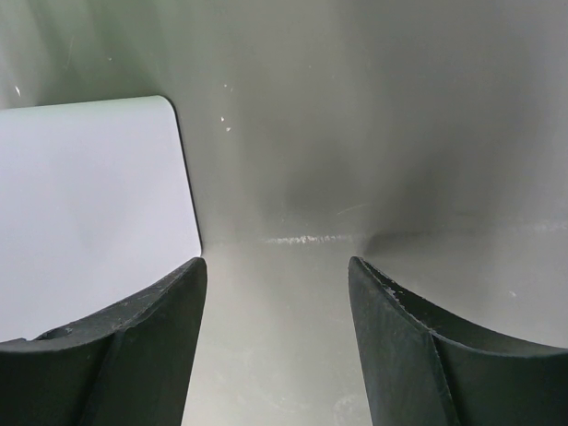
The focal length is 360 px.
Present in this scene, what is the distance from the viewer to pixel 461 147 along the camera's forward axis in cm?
11.9

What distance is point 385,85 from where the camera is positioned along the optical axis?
0.409 ft

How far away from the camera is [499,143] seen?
11.3cm

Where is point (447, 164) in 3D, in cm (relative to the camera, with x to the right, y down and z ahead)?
(5.6, -1.7, 12.4)

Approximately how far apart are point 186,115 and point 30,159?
7.2 centimetres

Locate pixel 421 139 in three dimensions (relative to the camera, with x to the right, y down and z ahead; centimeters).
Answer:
(4.8, -2.5, 12.5)

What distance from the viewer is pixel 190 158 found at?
0.185m

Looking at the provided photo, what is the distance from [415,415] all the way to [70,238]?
0.130m

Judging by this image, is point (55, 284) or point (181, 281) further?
point (55, 284)

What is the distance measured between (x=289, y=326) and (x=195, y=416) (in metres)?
0.155

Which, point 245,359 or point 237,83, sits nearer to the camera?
point 237,83

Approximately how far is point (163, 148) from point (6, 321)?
0.304 ft

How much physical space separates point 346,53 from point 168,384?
121 millimetres

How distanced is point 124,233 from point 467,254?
140 millimetres

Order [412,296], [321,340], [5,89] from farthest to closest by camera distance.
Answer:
1. [5,89]
2. [321,340]
3. [412,296]

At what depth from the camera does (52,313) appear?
0.439 ft

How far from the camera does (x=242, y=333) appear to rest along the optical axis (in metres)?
0.215

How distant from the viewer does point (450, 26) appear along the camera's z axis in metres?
0.109

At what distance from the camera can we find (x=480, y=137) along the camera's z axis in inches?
4.55

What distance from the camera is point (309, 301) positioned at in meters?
0.178

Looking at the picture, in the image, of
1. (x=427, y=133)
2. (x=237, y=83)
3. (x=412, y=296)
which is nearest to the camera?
(x=412, y=296)

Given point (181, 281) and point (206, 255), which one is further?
point (206, 255)

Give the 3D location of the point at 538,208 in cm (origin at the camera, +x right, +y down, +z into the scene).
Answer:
(8.2, -0.1, 11.4)
